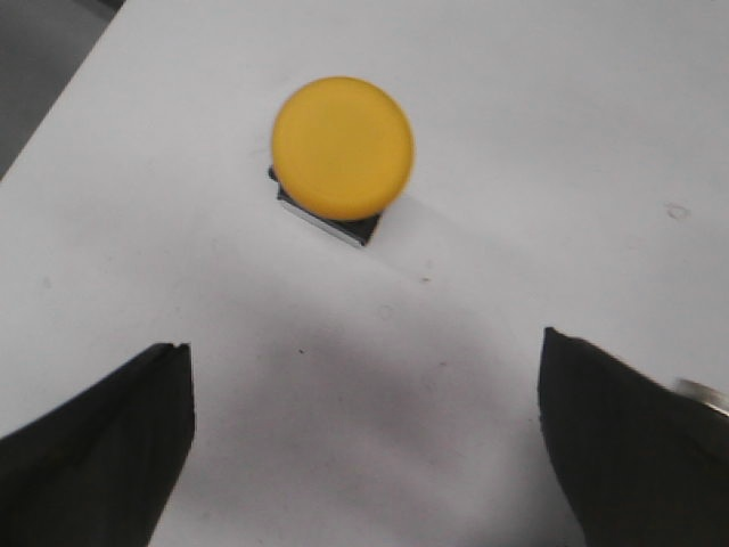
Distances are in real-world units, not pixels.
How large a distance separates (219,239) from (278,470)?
89mm

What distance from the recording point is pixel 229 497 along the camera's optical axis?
0.207 m

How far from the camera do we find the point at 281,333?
0.215m

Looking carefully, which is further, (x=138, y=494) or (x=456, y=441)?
(x=456, y=441)

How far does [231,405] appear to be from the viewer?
210 mm

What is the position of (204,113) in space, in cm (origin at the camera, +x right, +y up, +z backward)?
(-6.4, 5.4, -22.3)

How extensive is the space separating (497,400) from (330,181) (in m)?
0.120

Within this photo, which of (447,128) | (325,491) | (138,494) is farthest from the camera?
(447,128)

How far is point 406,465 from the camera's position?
212 millimetres

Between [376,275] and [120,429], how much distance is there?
0.478 feet

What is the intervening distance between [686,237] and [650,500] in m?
0.183

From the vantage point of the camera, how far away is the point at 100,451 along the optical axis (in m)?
0.076

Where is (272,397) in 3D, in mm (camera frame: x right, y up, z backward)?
(-35, -56, -212)

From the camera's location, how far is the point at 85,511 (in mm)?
72

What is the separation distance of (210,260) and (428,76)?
0.380 ft

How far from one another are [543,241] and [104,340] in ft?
0.571

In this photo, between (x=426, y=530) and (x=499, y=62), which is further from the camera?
(x=499, y=62)

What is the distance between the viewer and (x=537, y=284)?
0.225 metres

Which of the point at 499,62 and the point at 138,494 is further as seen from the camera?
the point at 499,62

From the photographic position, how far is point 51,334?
0.208 meters

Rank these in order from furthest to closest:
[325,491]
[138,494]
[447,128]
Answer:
[447,128]
[325,491]
[138,494]

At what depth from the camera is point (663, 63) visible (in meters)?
0.241

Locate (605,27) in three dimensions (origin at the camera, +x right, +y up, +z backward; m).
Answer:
(0.103, 0.094, -0.241)
